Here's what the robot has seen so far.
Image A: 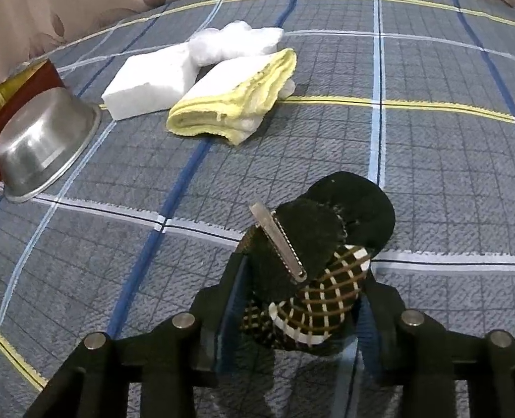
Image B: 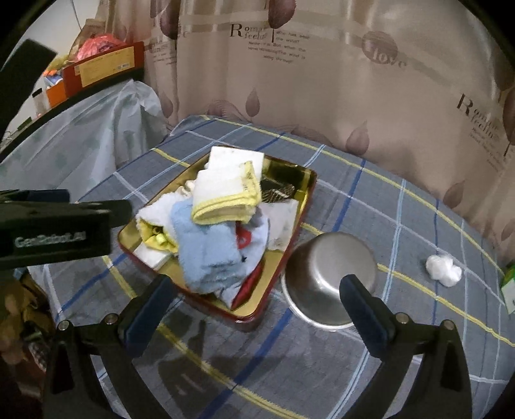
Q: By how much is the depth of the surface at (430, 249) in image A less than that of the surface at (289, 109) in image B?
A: 31.5 cm.
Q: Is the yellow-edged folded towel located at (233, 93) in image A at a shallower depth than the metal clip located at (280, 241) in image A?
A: Nope.
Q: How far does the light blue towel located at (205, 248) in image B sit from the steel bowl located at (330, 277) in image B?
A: About 12.3 cm.
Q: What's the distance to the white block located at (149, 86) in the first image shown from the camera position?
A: About 20.5 cm.
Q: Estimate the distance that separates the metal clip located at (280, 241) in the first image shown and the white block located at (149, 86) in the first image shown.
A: About 16.7 cm.
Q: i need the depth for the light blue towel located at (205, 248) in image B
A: About 17.4 cm.
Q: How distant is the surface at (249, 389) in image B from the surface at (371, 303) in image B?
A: About 14.7 cm.
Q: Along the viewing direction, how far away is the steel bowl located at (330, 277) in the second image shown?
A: About 18.1 cm.
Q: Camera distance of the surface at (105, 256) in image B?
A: About 21.5 cm.
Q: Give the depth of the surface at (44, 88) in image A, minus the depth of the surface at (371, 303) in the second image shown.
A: 21.1 cm.
